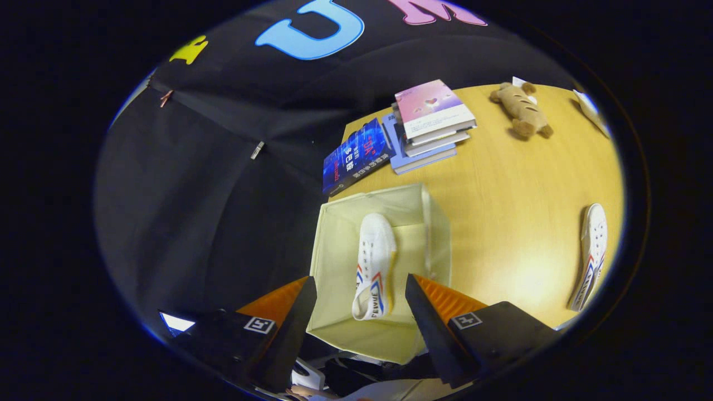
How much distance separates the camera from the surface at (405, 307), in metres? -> about 0.315 m
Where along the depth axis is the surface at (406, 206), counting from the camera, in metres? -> about 0.287 m
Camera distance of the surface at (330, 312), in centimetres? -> about 28.4 cm
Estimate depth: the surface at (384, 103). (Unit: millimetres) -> about 631 mm
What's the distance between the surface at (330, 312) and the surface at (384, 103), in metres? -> about 0.808 m
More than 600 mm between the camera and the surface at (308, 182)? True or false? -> true
